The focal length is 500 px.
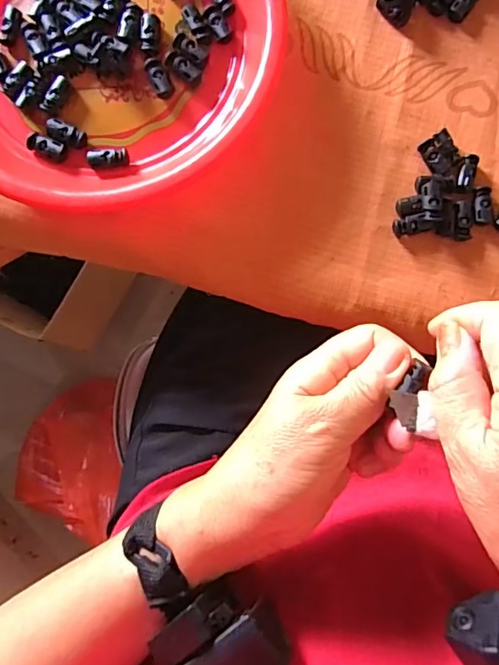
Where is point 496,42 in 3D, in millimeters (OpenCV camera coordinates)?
(186, -218, 352)

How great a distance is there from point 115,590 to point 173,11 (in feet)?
1.226

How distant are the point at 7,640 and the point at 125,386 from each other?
229 millimetres

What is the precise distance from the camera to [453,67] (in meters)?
0.354

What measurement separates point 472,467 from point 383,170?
226mm

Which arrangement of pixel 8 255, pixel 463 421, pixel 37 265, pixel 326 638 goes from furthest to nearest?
1. pixel 37 265
2. pixel 8 255
3. pixel 326 638
4. pixel 463 421

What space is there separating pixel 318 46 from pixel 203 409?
288 mm

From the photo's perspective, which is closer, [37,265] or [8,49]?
[8,49]

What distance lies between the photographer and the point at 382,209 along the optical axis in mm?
353

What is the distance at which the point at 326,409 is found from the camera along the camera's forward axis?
0.778 feet

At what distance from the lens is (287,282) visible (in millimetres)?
357

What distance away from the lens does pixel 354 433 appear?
24.0 centimetres

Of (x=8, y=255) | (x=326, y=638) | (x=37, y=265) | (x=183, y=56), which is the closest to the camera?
(x=326, y=638)

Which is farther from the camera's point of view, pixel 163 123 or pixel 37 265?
pixel 37 265

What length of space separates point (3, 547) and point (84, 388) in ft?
0.882

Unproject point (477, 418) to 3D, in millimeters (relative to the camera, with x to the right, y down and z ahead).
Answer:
(98, 36, 214)

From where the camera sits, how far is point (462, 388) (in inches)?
8.67

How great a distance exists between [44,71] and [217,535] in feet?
1.069

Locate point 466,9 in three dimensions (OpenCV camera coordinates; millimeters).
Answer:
(163, -243, 349)

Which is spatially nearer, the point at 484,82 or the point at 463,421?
the point at 463,421

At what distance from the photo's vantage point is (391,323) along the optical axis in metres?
0.353

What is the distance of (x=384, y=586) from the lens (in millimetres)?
280

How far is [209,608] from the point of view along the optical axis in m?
0.249
